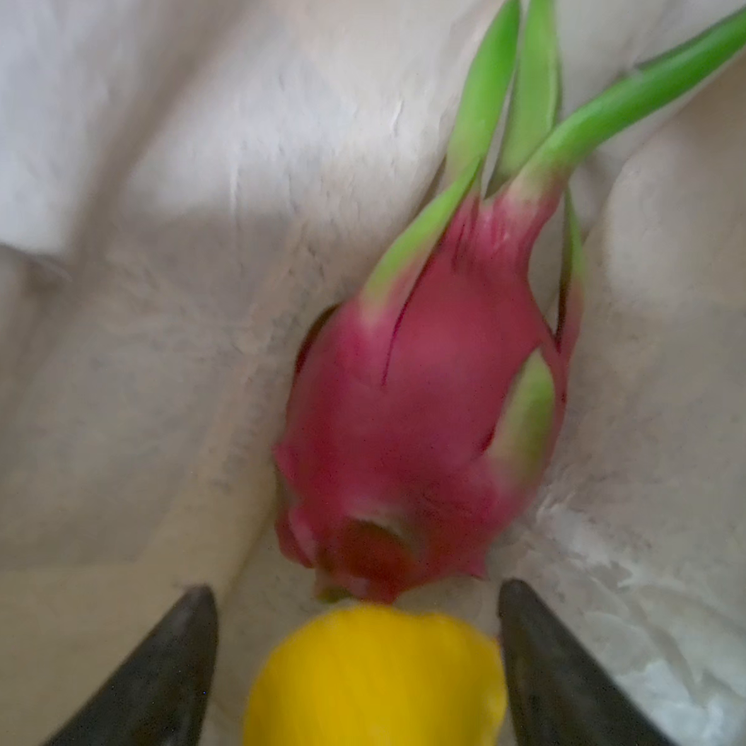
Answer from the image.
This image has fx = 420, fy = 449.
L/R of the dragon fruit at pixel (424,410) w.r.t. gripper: right
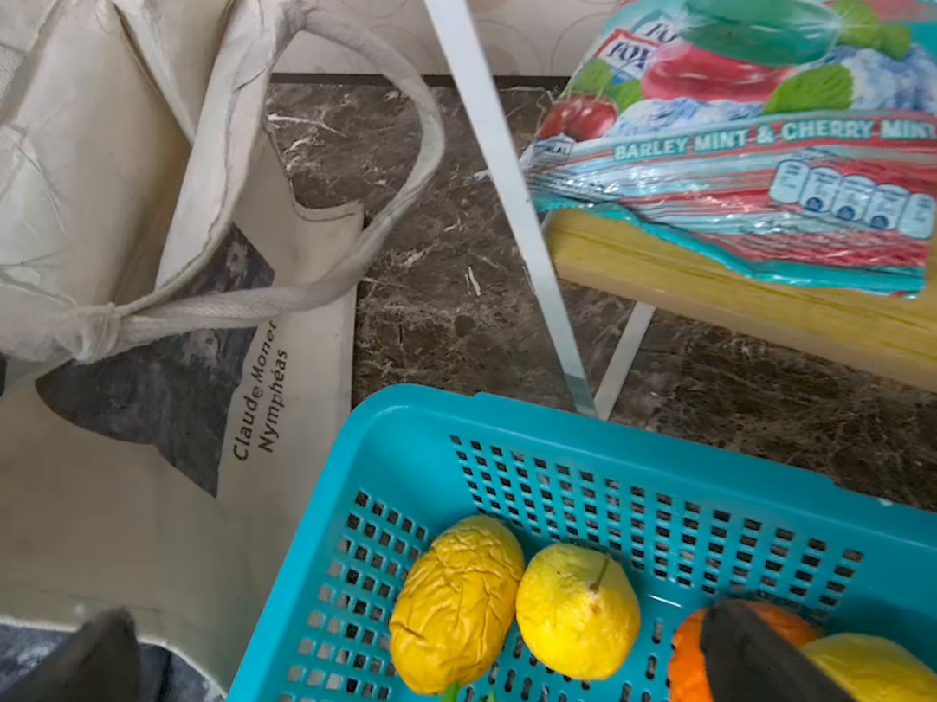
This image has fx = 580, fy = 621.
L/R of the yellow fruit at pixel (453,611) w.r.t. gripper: right
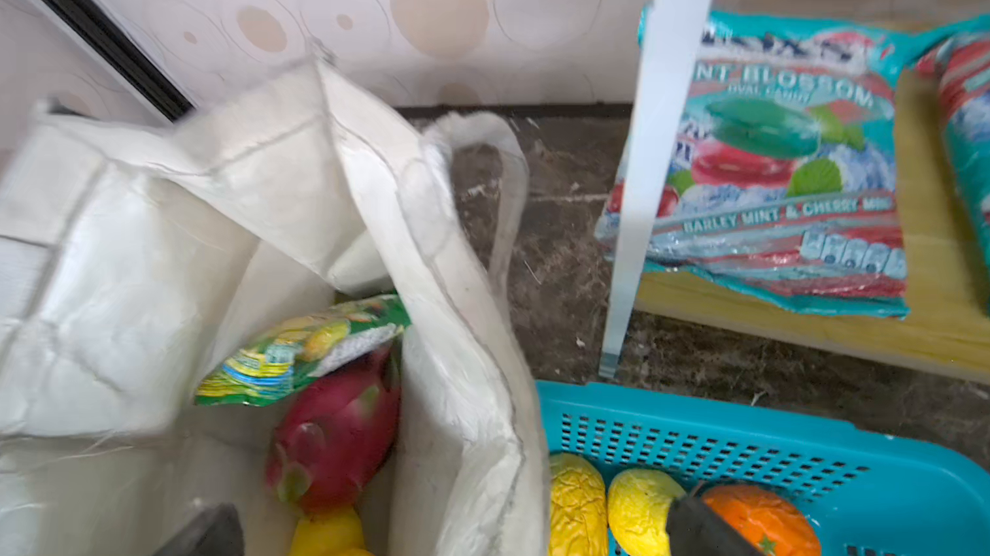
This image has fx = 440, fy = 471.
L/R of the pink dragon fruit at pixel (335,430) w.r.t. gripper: left
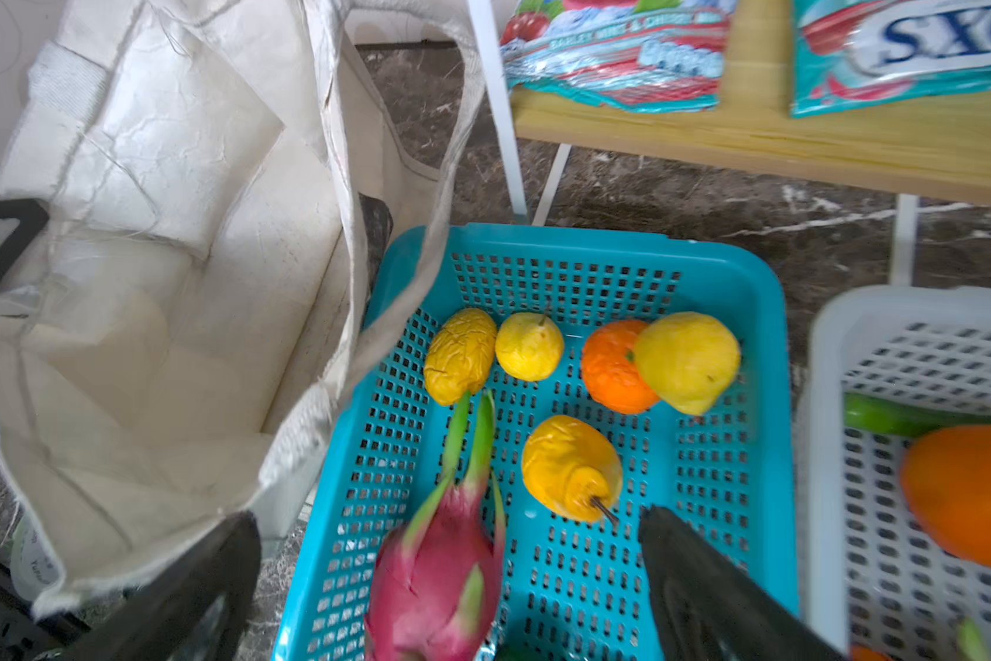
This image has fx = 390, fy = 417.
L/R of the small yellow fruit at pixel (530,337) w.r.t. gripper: right
